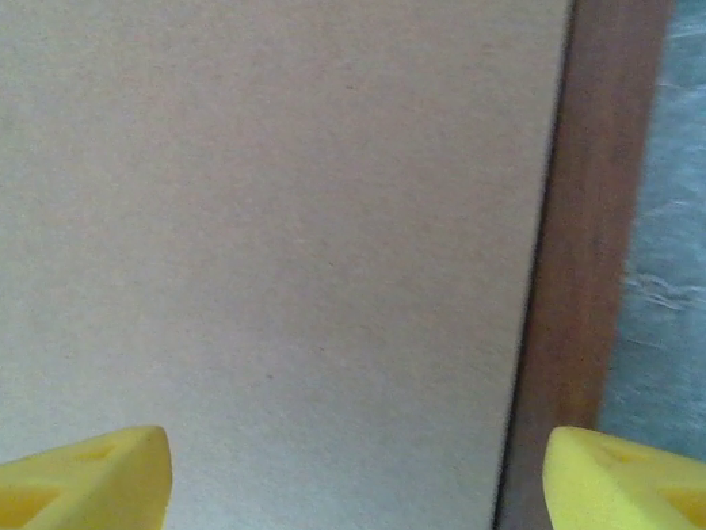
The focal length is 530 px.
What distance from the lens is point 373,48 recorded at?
0.113m

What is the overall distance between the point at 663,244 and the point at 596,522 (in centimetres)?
5.5

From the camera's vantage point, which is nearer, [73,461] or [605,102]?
[73,461]

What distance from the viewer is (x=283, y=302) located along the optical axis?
12.9 centimetres

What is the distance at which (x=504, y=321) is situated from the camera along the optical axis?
110mm

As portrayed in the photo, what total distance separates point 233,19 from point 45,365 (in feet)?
0.396

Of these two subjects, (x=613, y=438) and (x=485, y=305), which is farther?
(x=485, y=305)

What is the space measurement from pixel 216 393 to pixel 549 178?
0.322 ft

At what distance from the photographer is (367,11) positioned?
0.370ft

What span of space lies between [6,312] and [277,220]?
106 mm

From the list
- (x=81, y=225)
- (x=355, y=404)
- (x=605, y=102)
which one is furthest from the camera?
(x=81, y=225)

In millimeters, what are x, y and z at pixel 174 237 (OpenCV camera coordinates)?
(-47, -7, 140)

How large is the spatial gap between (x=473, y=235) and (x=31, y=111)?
0.436 feet

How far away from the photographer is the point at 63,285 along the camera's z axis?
6.25 inches

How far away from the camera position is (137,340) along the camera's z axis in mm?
150

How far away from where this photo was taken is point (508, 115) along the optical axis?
106 mm

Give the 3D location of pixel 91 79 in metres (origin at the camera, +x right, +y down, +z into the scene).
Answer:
(-0.072, -0.051, 0.143)

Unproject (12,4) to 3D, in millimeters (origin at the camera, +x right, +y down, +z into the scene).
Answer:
(-96, -73, 147)

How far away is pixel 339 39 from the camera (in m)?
0.116

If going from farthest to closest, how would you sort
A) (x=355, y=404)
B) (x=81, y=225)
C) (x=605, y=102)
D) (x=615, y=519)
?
(x=81, y=225) → (x=355, y=404) → (x=605, y=102) → (x=615, y=519)

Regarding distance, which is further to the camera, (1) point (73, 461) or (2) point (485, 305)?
(2) point (485, 305)

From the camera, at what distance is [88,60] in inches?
5.61

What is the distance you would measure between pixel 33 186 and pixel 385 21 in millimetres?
117
